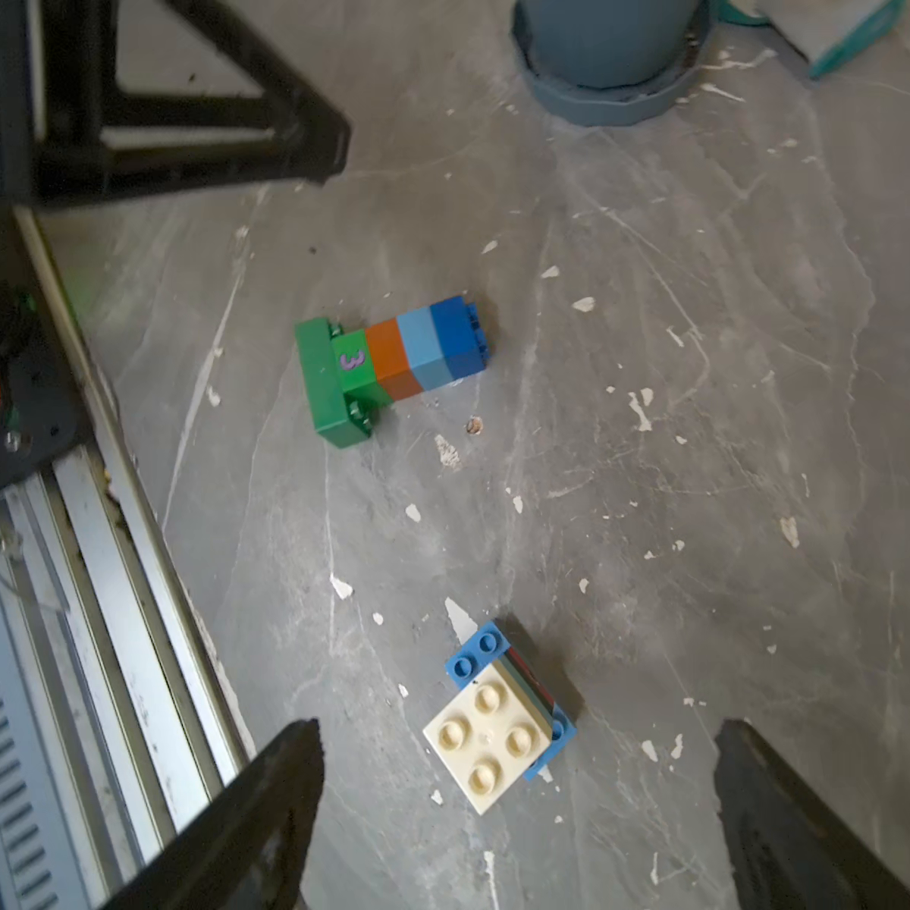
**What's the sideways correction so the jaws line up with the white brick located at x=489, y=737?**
left by 7 mm

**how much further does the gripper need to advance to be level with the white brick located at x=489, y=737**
52 mm

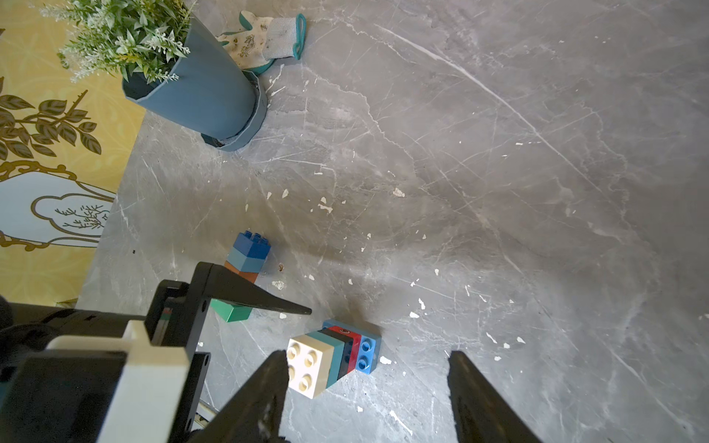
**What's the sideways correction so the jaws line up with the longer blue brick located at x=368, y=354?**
right by 5 mm

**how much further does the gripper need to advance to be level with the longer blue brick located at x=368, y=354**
107 mm

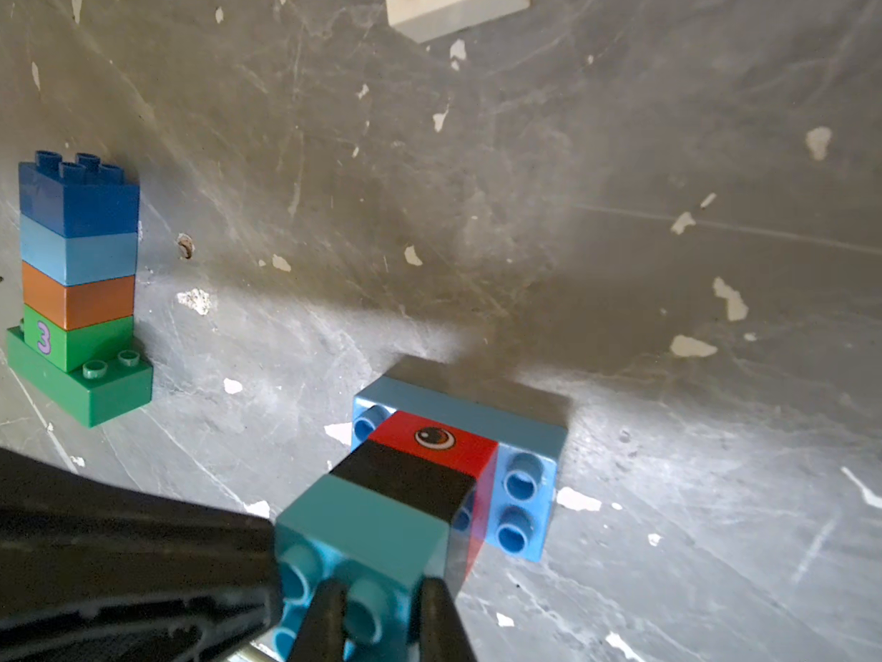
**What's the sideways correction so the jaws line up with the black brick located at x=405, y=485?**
right by 7 mm

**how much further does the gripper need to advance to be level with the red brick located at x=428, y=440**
36 mm

